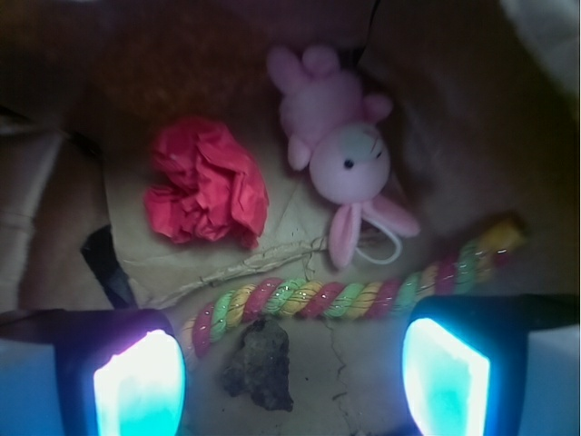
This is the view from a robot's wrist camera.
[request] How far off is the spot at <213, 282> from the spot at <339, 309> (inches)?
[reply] 2.7
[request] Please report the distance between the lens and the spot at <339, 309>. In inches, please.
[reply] 6.1
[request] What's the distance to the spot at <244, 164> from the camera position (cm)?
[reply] 12.3
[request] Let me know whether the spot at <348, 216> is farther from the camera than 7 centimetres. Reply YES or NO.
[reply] YES
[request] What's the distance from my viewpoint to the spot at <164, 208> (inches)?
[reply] 5.9
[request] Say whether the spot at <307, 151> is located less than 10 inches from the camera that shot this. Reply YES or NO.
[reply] YES
